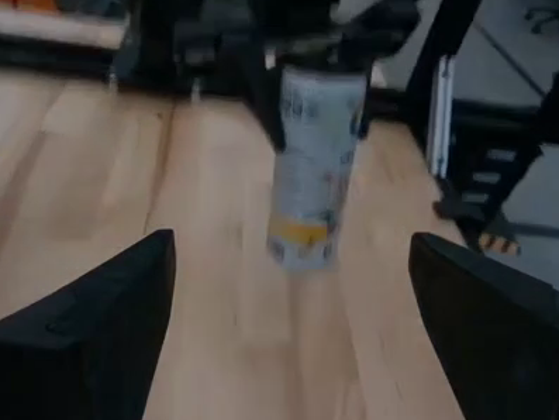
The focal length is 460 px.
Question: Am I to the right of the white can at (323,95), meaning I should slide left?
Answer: no

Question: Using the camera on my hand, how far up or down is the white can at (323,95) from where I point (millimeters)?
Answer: 6mm up

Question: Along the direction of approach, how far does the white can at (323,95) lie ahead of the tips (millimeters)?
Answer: 195mm

